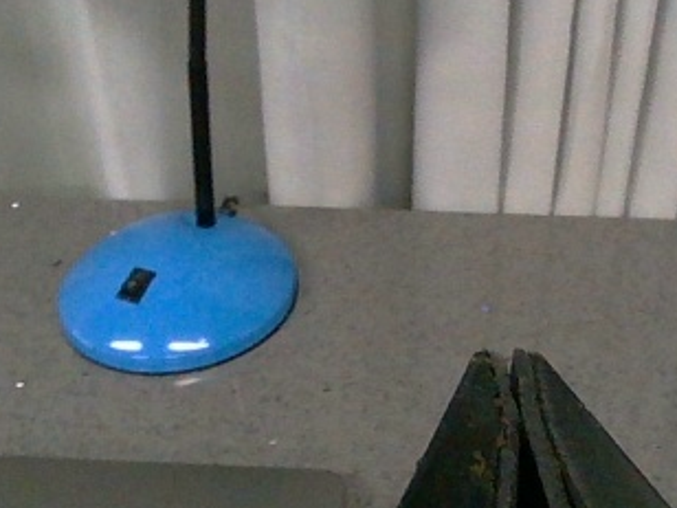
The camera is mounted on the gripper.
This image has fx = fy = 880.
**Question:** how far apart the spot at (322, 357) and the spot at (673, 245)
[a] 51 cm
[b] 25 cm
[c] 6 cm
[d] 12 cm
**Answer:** [b]

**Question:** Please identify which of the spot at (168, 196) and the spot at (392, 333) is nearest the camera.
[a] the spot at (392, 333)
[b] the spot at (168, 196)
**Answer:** [a]

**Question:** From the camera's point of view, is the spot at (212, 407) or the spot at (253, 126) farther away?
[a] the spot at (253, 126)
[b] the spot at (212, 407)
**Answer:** [a]

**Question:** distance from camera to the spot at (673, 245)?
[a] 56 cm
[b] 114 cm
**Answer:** [a]

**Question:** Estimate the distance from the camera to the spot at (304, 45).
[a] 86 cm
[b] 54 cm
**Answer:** [b]

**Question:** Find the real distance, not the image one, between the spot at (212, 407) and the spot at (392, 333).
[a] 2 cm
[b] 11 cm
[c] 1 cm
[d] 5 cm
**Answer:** [b]

